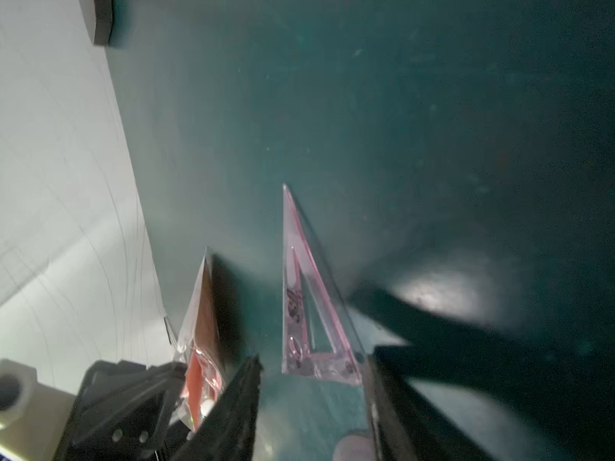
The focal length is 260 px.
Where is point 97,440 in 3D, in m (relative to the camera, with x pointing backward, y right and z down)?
(-0.198, -0.161, 0.150)

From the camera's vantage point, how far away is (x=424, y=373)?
0.260 ft

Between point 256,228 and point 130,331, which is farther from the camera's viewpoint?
point 130,331

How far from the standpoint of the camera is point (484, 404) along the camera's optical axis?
0.069 m

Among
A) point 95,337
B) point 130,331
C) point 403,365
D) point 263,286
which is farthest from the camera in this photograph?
point 130,331

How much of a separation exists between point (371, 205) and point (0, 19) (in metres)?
0.723

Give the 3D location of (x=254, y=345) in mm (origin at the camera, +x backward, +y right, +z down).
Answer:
(-188, -38, 77)

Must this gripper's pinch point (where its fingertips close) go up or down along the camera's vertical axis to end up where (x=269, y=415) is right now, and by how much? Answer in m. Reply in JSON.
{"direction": "down", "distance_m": 0.078}

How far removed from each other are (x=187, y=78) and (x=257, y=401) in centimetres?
19.5

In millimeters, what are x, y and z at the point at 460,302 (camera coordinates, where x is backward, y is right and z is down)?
(-67, 39, 17)

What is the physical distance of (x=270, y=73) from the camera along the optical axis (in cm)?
10.8

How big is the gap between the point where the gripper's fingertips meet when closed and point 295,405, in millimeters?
76

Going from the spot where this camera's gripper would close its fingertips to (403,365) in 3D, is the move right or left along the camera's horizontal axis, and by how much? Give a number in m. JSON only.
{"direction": "right", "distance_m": 0.032}

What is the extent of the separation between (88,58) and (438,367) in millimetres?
731

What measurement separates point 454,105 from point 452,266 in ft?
0.119

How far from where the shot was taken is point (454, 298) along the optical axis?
2.68 inches

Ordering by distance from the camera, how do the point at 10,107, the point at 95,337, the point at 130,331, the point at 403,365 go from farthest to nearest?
1. the point at 130,331
2. the point at 95,337
3. the point at 10,107
4. the point at 403,365

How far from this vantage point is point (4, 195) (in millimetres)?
479

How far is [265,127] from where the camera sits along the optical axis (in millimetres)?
119

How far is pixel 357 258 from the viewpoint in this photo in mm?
90

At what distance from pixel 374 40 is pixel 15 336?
2.722 feet

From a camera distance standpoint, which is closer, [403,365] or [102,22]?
[403,365]

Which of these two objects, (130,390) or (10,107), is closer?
(130,390)

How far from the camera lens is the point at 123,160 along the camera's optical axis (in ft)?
1.889

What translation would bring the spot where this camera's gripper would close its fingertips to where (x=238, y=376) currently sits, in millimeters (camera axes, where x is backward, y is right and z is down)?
(13, -21, -6)

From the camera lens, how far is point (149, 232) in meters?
0.570

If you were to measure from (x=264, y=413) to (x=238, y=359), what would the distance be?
0.149 ft
